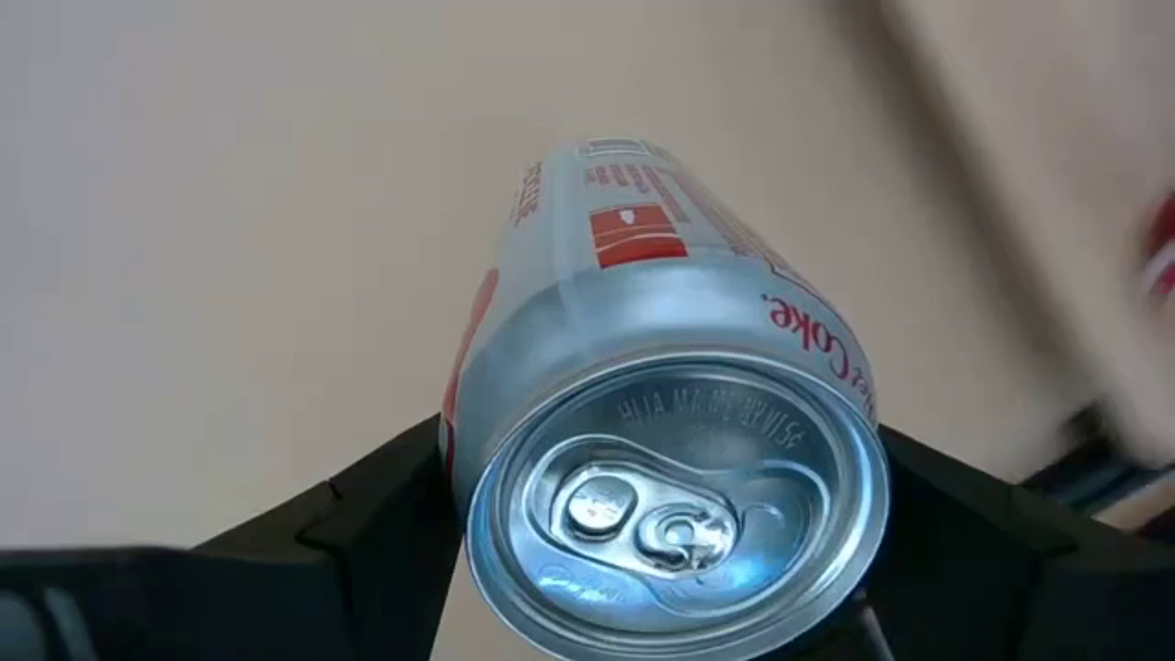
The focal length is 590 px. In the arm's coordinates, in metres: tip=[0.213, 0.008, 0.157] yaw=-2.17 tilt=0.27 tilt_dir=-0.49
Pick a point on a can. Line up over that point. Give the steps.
Can: pixel (663, 452)
Where the gripper would land: (648, 433)
Error right in the picture ≈ -0.001 m
Error up in the picture ≈ 0.007 m (measured in the arm's xy plane; from this camera angle, the point appears below the landing spot)
Picture right, in the arm's axes = (cos(yaw), sin(yaw)) = (cos(-2.17), sin(-2.17)) = (-0.564, -0.826)
Picture up, in the arm's axes = (-sin(yaw), cos(yaw)) = (0.826, -0.564)
Move = error right × picture right + error up × picture up = -0.001 × (-0.564, -0.826) + 0.007 × (0.826, -0.564) = (0.006, -0.003) m
Goal = tip + move = (0.213, 0.008) + (0.006, -0.003) = (0.219, 0.005) m
Length of the move = √(0.006² + (-0.003)²) = 0.007 m
Lined up before the move (within 0.02 m)? 0.007 < 0.02, so yes
